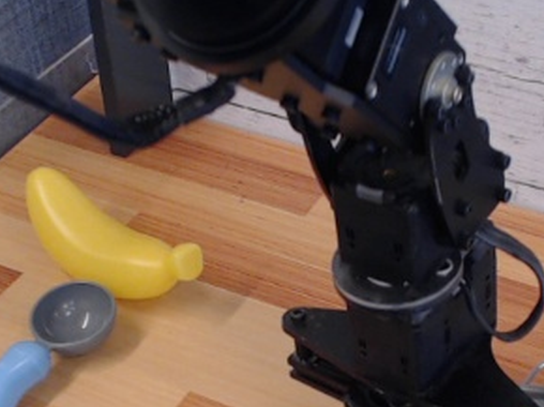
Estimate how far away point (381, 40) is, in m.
0.263
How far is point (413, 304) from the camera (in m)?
0.334
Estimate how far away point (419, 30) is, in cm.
27.4
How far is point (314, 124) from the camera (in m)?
0.319
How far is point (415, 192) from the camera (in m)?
0.314
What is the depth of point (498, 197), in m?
0.343
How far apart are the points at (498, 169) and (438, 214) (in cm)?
3.2
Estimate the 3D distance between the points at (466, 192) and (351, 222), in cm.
3.4
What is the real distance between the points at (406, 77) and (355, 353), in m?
0.118
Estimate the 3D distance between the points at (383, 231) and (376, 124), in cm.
5.2
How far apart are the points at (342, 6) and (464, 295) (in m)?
0.129
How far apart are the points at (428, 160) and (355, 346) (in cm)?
8.8
